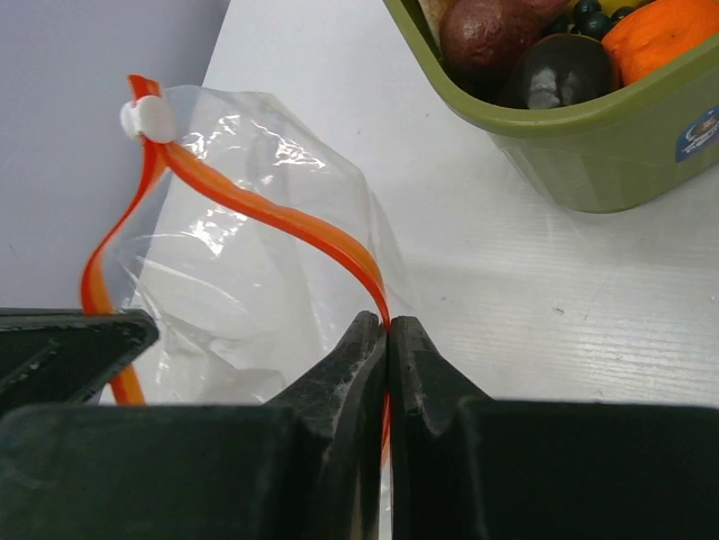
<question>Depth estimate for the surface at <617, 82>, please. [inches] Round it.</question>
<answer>Approximately 9 in.</answer>
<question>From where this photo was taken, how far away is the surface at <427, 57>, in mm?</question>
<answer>About 244 mm from the camera.</answer>
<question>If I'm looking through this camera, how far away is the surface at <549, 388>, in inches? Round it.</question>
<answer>13 in from the camera.</answer>
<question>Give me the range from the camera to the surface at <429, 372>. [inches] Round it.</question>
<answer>4 in.</answer>
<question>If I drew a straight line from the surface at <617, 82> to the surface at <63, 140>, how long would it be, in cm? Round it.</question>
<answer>About 59 cm, straight-line.</answer>
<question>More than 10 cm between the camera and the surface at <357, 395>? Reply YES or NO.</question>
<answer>NO.</answer>
